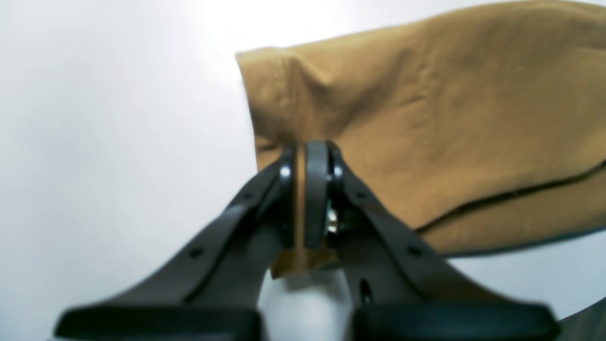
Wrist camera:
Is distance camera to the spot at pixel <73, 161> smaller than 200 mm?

yep

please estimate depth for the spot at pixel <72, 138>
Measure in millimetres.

approx. 141 mm

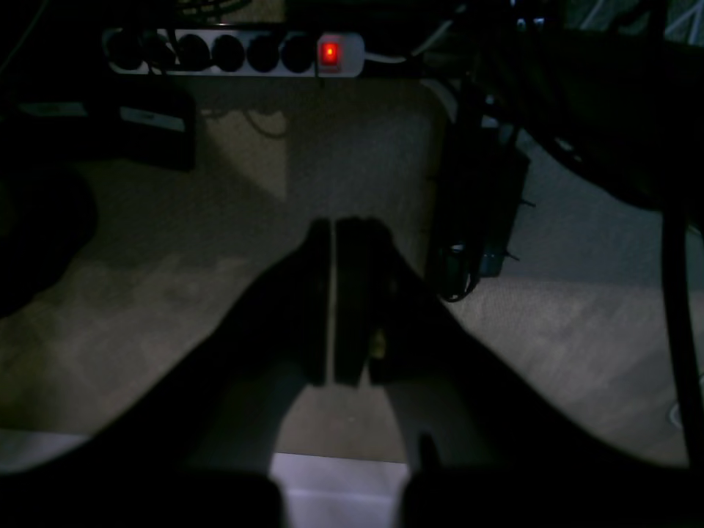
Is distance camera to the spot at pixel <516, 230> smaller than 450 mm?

nope

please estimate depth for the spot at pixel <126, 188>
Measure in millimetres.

approx. 658 mm

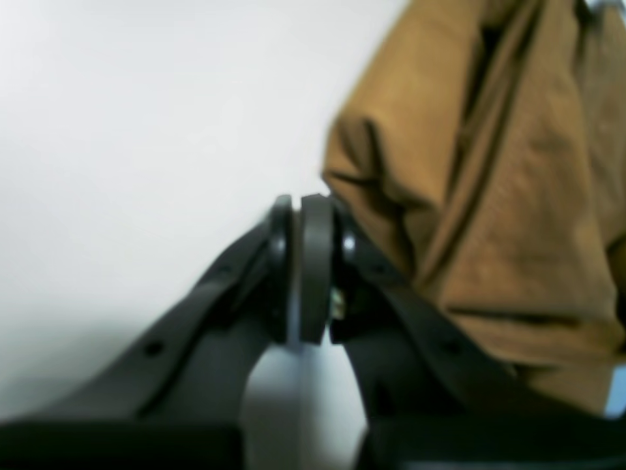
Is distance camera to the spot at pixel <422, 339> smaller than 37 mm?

nope

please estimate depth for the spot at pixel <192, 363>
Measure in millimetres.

approx. 63 mm

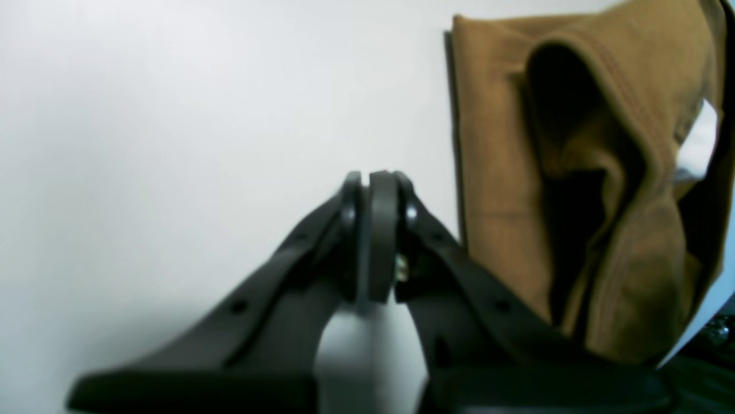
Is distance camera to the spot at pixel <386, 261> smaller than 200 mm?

yep

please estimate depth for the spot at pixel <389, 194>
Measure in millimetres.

approx. 97 mm

